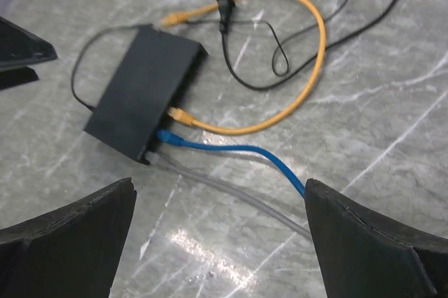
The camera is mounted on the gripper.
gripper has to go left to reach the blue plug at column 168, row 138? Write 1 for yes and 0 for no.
1

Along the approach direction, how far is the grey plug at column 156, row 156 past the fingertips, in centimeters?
13.2 cm

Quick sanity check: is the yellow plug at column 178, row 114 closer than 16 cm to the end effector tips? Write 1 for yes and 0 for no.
0

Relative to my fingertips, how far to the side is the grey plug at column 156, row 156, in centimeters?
7.9 cm left

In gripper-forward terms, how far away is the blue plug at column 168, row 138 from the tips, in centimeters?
14.8 cm

